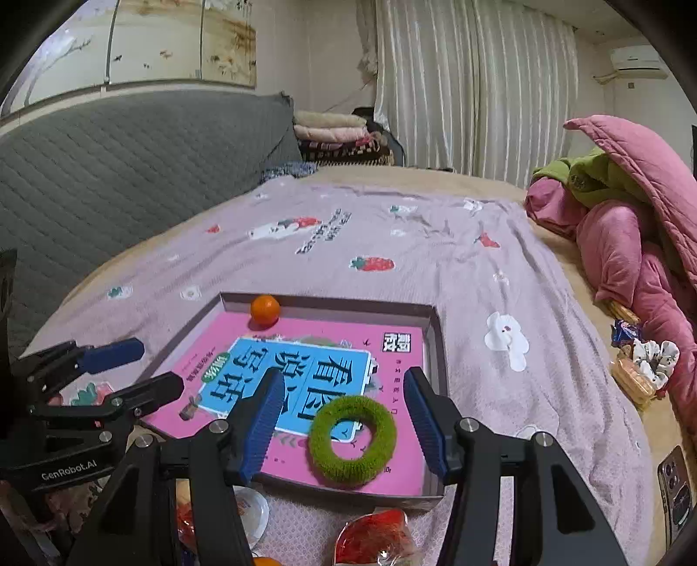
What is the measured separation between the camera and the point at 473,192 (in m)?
0.938

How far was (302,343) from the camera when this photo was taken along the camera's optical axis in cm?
30.7

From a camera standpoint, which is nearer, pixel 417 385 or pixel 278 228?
pixel 417 385

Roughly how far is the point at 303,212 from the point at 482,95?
2.431m

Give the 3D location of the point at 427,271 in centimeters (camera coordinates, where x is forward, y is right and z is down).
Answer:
(44.2, 13.9, -5.7)

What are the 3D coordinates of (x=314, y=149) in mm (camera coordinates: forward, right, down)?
(1678, -224, -1118)

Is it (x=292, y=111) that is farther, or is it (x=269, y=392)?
(x=292, y=111)

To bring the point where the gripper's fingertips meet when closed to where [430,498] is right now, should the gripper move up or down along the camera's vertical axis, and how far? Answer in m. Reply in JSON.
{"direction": "down", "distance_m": 0.083}

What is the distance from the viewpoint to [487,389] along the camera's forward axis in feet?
0.752

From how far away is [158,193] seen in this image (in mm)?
702

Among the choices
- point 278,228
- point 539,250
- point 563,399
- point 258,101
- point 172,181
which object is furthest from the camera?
point 258,101

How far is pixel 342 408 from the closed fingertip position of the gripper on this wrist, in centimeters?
9.5

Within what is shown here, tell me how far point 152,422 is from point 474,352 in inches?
14.25

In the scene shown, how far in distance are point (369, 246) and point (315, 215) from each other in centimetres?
23.7

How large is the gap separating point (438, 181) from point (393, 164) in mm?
1331

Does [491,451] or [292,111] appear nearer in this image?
[491,451]

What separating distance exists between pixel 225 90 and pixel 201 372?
171.2 centimetres

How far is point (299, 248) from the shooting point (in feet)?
1.722

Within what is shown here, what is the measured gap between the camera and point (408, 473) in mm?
168

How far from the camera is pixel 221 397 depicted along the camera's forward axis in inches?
9.43

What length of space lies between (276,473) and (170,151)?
1064mm

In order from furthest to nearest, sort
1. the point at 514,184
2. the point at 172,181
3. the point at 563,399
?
the point at 514,184
the point at 172,181
the point at 563,399

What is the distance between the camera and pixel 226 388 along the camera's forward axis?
251 millimetres

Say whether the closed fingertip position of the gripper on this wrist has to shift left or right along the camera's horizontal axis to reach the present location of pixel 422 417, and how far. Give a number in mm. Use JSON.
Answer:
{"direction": "right", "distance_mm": 27}

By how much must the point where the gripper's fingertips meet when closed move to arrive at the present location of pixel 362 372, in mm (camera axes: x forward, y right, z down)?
(137, 15, 32)

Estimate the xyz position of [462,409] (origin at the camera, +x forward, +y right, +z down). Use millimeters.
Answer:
(216, 107, 96)

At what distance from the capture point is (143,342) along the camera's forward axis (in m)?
0.314
